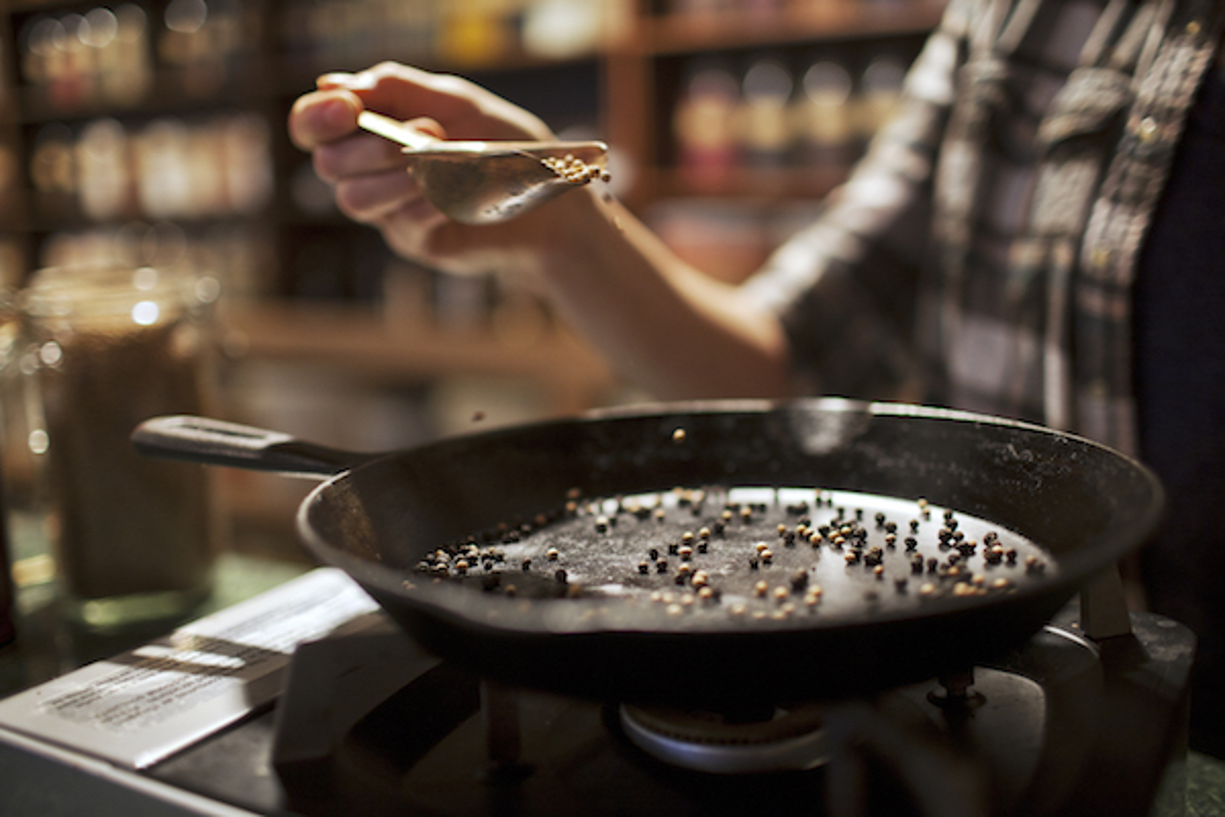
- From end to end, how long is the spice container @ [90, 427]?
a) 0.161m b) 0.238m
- a
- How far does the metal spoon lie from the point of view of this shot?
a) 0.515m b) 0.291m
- a
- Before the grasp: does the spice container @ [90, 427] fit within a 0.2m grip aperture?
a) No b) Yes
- b
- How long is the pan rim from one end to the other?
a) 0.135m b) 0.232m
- b
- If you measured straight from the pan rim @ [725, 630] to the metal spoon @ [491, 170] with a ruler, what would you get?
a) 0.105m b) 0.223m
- b
